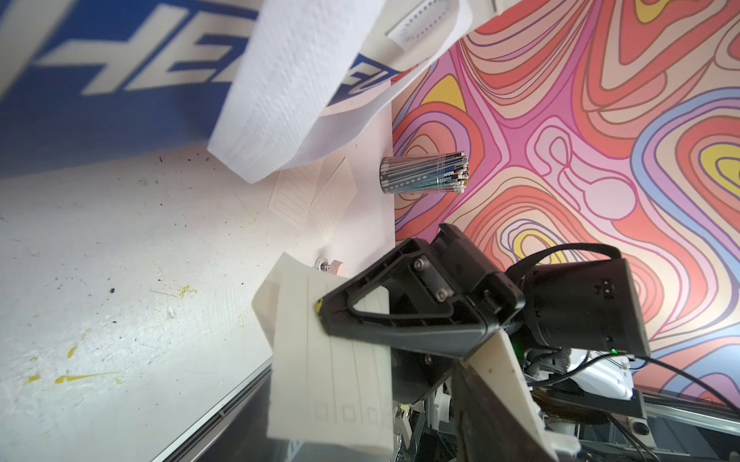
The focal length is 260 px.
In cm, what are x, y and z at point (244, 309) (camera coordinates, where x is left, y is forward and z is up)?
(13.7, 28.0, -8.4)

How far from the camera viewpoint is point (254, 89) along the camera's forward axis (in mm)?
68

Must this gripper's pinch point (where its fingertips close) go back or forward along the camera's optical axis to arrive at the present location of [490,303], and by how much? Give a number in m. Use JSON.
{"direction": "forward", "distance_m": 0.049}

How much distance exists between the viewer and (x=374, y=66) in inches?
5.40

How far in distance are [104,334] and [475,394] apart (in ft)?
0.779

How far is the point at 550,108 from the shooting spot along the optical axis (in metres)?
0.579

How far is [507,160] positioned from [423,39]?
0.596 m

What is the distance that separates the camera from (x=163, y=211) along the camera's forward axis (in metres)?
0.206

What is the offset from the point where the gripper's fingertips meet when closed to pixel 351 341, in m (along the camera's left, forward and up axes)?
(0.009, 0.016, 0.004)

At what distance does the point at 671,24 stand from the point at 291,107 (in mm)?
785

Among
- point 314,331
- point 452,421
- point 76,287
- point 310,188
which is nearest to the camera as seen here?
point 314,331

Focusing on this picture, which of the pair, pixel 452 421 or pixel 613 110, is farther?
pixel 452 421

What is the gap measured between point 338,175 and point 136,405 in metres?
0.348

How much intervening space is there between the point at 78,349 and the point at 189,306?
6.8 cm

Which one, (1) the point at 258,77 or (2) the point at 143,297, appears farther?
(2) the point at 143,297

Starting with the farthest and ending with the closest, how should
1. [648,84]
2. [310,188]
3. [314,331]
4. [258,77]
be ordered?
[648,84], [310,188], [314,331], [258,77]

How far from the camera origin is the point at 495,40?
0.598 m

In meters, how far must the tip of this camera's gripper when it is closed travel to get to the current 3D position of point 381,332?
0.020

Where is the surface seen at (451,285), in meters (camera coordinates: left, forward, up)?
(-0.045, 0.144, -0.030)

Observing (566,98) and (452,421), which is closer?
(566,98)

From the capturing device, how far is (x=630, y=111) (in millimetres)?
528

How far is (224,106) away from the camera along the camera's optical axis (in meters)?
0.074

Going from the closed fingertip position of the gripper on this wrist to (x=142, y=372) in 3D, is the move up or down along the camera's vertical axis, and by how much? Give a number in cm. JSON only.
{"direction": "down", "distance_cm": 5.4}

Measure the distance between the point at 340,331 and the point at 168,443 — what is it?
229mm

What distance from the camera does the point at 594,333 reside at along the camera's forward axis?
17.5 cm

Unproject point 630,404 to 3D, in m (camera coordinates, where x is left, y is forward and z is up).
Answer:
(-0.363, 0.362, -0.234)

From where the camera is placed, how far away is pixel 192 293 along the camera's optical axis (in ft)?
0.752
